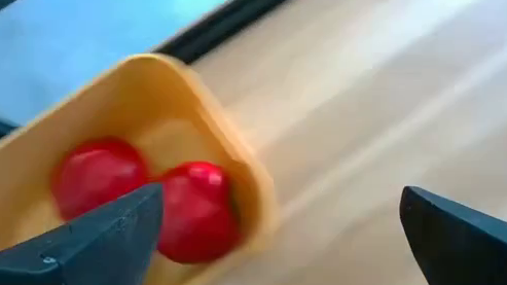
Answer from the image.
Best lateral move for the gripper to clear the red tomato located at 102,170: right.
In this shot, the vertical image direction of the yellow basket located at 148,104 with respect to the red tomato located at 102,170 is up.
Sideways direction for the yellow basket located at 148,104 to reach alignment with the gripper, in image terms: right.
